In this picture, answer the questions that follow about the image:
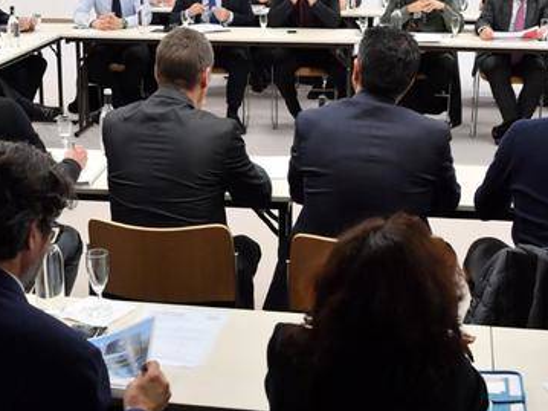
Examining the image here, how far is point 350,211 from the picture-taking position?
10.8 feet

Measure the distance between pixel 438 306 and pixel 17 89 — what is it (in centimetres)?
634

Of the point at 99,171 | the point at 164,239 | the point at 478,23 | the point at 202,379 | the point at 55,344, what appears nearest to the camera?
the point at 55,344

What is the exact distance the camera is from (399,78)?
132 inches

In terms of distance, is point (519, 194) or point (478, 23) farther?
point (478, 23)

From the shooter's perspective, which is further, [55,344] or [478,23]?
[478,23]

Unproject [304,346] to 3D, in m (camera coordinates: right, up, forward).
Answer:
(0.05, -0.23, 1.69)

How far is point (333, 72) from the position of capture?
24.9 ft

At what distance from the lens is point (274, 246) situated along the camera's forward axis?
5293mm

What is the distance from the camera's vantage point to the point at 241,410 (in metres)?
2.16

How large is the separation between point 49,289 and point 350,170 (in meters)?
1.05

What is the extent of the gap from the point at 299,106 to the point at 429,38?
58.7 inches

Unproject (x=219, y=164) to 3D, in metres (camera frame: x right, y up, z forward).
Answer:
(-0.18, 0.14, 3.44)

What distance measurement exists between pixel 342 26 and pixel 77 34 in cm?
212

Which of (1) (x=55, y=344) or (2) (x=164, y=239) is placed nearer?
(1) (x=55, y=344)

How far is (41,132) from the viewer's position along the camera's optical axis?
7506mm

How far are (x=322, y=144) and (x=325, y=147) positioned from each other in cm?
2

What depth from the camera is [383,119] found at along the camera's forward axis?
326cm

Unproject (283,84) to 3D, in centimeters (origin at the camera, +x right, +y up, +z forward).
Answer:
(7, 91, 761)

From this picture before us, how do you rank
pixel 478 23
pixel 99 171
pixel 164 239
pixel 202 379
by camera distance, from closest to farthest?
pixel 202 379, pixel 164 239, pixel 99 171, pixel 478 23

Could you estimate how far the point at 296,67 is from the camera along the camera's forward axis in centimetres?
758

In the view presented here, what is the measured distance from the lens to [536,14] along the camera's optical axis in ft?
24.4

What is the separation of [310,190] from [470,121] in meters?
4.81
